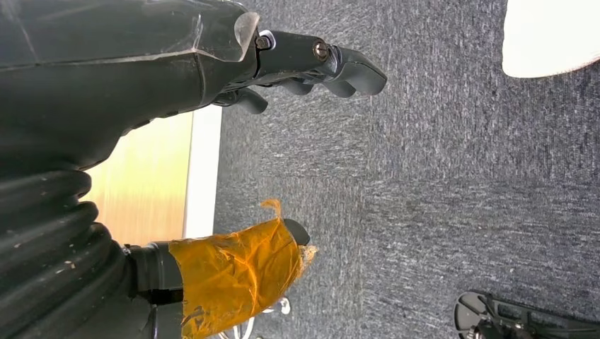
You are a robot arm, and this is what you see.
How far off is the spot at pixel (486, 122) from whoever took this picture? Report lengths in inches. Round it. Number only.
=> 21
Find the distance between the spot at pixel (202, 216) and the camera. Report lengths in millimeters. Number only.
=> 1342
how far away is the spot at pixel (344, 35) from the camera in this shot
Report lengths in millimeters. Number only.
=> 818
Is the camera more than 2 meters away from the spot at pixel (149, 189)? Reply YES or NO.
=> NO
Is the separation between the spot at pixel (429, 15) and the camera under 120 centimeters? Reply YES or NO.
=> YES
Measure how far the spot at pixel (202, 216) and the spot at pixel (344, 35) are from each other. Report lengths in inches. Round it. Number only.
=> 37
